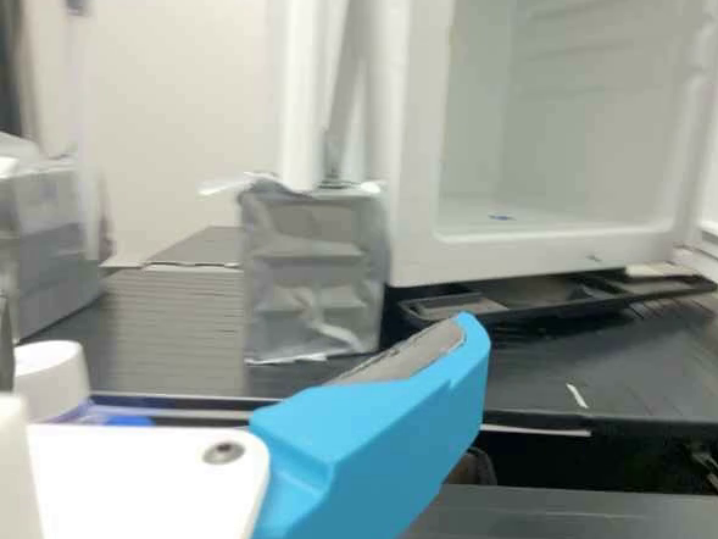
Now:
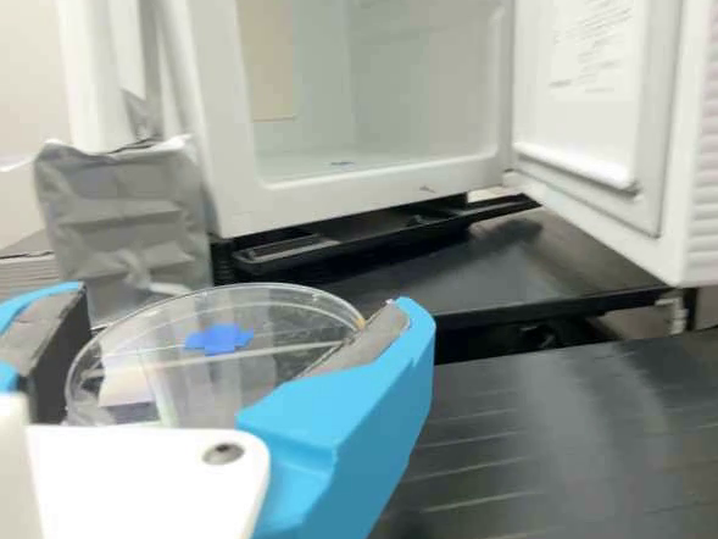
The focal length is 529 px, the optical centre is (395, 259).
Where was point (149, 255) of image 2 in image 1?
[325, 296]
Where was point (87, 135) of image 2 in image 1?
[293, 172]
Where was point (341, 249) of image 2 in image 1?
[507, 315]
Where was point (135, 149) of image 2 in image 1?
[332, 189]
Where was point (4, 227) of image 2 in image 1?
[144, 226]
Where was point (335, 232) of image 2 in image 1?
[495, 292]
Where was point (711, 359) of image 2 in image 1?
out of view
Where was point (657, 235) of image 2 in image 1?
out of view
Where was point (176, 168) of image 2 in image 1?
[367, 214]
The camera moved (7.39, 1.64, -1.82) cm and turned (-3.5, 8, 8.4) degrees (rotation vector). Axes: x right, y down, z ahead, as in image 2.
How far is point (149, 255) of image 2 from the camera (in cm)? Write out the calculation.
In image 1: (325, 296)
Lens distortion: small
Without the rotation = (325, 296) rotated by (3.5, -8, -8.4) degrees = (253, 280)
Parallax in x = 253 - 149 = 104 px
Pixels from centre = 253 - 395 = -142 px
Depth = (focal length * move right - pixels from centre * move ahead) / parallax = (529 * 7.39 - (-142) * (-1.82)) / 104 = (3909.31 - 258.44) / 104 = 3650.87 / 104 = 35.1 cm
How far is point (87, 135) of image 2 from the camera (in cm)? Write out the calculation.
In image 1: (293, 172)
Lens distortion: small
Without the rotation = (293, 172) rotated by (3.5, -8, -8.4) degrees = (197, 157)
Parallax in x = 197 - 87 = 110 px
Pixels from centre = 197 - 395 = -198 px
Depth = (focal length * move right - pixels from centre * move ahead) / parallax = (529 * 7.39 - (-198) * (-1.82)) / 110 = (3909.31 - 360.36) / 110 = 3548.95 / 110 = 32.3 cm
